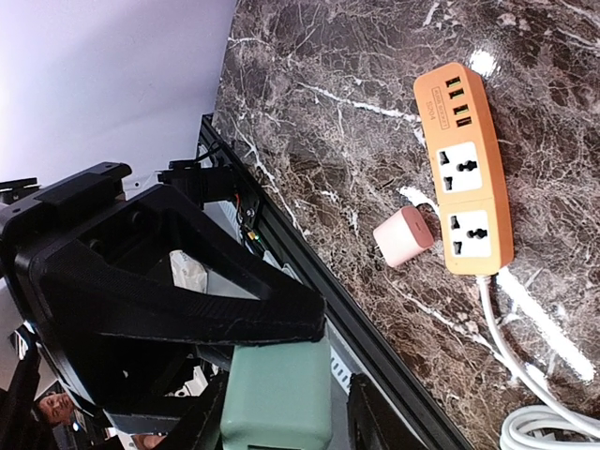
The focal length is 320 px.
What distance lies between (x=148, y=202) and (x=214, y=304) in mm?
48

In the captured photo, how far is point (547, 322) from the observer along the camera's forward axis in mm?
186

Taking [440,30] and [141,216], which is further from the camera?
[440,30]

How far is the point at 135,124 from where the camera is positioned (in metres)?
0.61

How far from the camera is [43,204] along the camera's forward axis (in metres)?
0.08

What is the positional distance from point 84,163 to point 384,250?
25.77 inches

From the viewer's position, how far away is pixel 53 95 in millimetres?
468

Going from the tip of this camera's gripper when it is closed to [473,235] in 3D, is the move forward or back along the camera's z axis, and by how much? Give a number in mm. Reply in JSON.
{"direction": "forward", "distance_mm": 117}

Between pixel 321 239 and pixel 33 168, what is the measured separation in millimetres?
629

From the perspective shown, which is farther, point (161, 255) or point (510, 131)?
point (510, 131)

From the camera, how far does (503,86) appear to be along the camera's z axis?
19.2 cm

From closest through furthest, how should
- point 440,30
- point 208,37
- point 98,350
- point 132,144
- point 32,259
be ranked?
point 32,259 < point 98,350 < point 440,30 < point 208,37 < point 132,144

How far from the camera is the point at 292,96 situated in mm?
408

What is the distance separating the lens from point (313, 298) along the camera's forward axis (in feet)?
0.30

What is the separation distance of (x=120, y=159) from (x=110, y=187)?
64.5 cm

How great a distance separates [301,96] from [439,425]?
42.9 cm

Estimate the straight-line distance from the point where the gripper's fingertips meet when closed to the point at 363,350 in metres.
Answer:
0.31

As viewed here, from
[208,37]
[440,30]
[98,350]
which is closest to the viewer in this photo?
[98,350]

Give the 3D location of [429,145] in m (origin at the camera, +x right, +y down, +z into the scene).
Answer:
(0.107, -0.062, 0.229)

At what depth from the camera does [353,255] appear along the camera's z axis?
1.189 ft

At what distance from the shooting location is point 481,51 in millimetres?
198

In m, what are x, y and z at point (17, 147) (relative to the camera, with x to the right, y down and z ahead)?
(-0.567, -0.162, 0.485)

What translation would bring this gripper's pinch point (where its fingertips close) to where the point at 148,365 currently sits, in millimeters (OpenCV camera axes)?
(-60, 7, 24)

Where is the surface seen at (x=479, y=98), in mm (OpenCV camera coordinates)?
(137, -92, 194)

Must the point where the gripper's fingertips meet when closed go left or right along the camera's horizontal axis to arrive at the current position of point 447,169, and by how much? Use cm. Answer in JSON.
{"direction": "right", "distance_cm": 11.7}

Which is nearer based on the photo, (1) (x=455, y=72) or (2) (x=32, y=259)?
(2) (x=32, y=259)

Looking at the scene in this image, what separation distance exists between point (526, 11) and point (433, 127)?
0.12 metres
